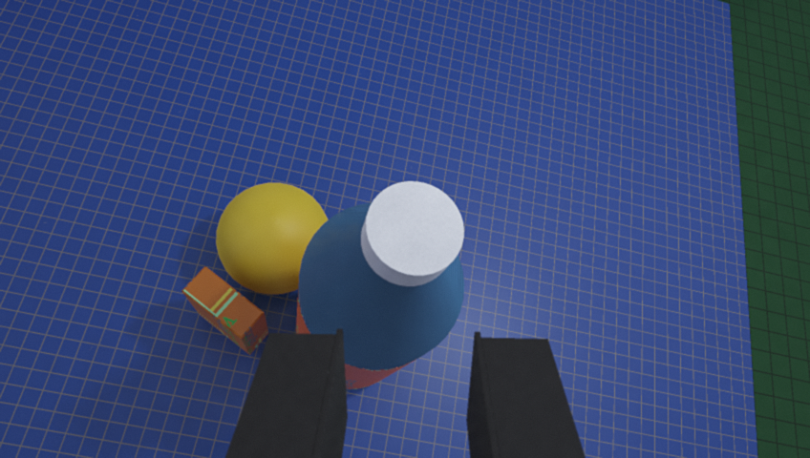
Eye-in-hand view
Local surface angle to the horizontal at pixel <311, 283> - 63°
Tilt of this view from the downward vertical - 23°
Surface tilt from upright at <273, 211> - 81°
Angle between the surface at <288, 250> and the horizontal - 35°
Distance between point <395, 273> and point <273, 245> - 15.3 centimetres
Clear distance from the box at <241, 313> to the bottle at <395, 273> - 1.7 centimetres
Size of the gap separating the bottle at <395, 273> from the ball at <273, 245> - 0.5 centimetres
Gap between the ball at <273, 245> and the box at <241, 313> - 0.8 centimetres
